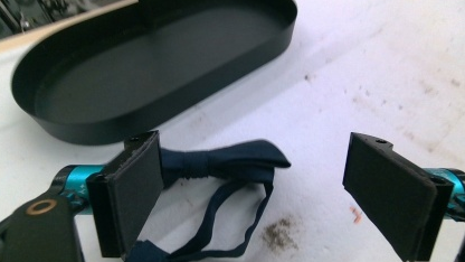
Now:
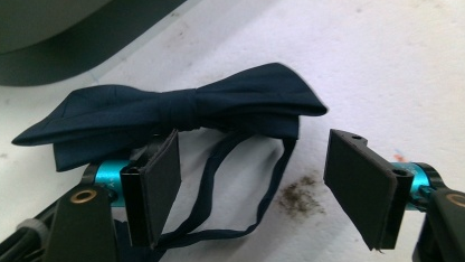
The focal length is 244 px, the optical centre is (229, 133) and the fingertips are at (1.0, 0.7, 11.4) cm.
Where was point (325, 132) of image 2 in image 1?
[298, 188]
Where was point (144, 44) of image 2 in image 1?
[175, 124]
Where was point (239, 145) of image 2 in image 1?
[235, 193]
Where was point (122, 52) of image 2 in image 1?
[159, 128]
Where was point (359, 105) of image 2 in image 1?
[321, 171]
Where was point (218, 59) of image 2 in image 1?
[224, 136]
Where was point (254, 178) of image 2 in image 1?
[244, 218]
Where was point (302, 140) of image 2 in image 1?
[280, 192]
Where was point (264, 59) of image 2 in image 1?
[255, 137]
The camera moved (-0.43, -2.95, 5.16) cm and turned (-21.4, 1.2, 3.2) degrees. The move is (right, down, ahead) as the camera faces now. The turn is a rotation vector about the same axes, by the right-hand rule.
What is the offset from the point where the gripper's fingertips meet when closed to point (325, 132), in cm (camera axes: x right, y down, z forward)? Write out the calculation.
Match in image 1: (298, 188)
Lens distortion: small
With the camera's turn undone = (298, 188) rotated by (21.4, -1.2, -3.2) degrees = (292, 92)
Shift in y = 92 − 132 = -40 px
Pixels from centre = 92 − 133 = -41 px
Depth = (focal length × move down − pixels from centre × move ahead) / shift = (244 × (-2.95) − (-41) × 5.16) / (-40) = (-719.8 − (-211.56)) / (-40) = -508.24 / (-40) = 12.7 cm
Right of the camera = (x − centre x) × depth / focal length = (325 − 229) × 12.7 / 244 = 5.0 cm
Down from the camera = (y − centre y) × depth / focal length = (132 − 133) × 12.7 / 244 = -0.1 cm
From the fingertips = (right, down, depth) − fingertips = (5.0, -0.1, 12.7) − (1.0, 0.7, 11.4) = (4.0, -0.8, 1.3) cm
If I closed now, would that point be between the fingertips? no
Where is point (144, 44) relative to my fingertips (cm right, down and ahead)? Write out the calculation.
Match in image 1: (175, 124)
Lens distortion: small
With the camera's turn undone = (175, 124) rotated by (21.4, -1.2, -3.2) degrees = (161, 30)
Shift in x = 161 − 144 = 17 px
Pixels from centre = 161 − 229 = -68 px
Depth = (focal length × move right − pixels from centre × move ahead) / shift = (244 × (-0.43) − (-68) × 5.16) / 17 = (-104.92 − (-350.88)) / 17 = 245.96 / 17 = 14.5 cm
Right of the camera = (x − centre x) × depth / focal length = (144 − 229) × 14.5 / 244 = -5.1 cm
Down from the camera = (y − centre y) × depth / focal length = (44 − 133) × 14.5 / 244 = -5.3 cm
From the fingertips = (right, down, depth) − fingertips = (-5.1, -5.3, 14.5) − (1.0, 0.7, 11.4) = (-6.1, -6.0, 3.1) cm
If I closed now, would that point be between the fingertips? no
